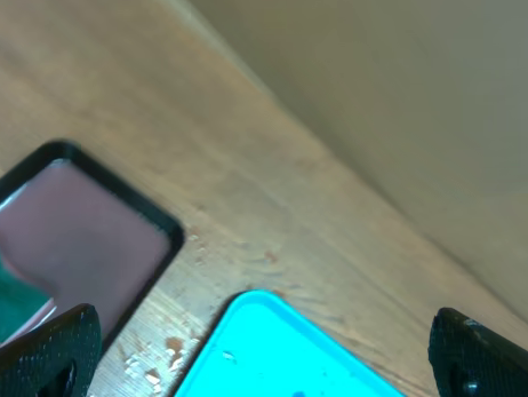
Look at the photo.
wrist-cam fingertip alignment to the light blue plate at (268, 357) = 0.4 centimetres to the right / 30.9 centimetres down
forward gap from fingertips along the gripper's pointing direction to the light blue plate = 24.7 centimetres
